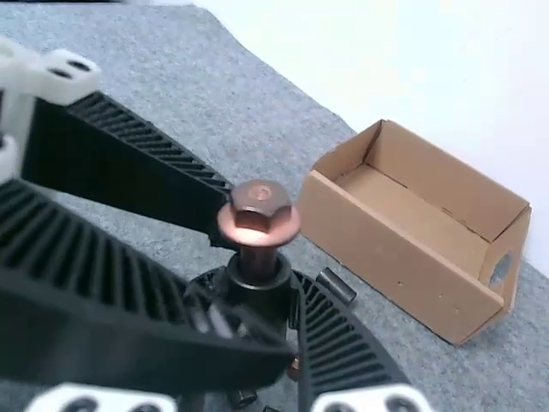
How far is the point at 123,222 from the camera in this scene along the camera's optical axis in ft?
1.068

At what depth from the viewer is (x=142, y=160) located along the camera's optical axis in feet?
0.334

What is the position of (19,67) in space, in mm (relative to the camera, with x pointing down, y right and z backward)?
(-33, -62, -91)

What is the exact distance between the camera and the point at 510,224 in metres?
0.434

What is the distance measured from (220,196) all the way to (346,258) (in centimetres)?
25.8

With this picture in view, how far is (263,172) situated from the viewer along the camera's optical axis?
0.434 meters

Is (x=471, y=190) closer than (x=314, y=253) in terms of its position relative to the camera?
No

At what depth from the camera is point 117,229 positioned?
12.57 inches

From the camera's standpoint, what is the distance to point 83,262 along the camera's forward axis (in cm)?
6.9

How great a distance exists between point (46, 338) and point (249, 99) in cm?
51.5

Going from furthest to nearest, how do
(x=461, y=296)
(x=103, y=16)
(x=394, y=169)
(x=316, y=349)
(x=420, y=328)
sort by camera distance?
(x=103, y=16), (x=394, y=169), (x=420, y=328), (x=461, y=296), (x=316, y=349)

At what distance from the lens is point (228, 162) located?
426mm

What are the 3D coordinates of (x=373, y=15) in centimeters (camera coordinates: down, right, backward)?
(-24.7, 11.7, -50.3)

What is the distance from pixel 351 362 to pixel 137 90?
1.543ft

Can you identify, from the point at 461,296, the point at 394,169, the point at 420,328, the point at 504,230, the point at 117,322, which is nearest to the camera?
the point at 117,322

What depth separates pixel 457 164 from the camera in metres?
0.443

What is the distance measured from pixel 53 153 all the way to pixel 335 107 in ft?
1.743

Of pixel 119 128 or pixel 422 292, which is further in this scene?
pixel 422 292

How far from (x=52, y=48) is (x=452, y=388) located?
577 mm

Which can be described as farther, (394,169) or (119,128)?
(394,169)

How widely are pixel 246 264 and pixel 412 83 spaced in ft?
1.521

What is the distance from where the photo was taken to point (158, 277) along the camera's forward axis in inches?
2.98

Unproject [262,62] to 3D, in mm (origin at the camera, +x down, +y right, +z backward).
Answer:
(-245, -34, -659)
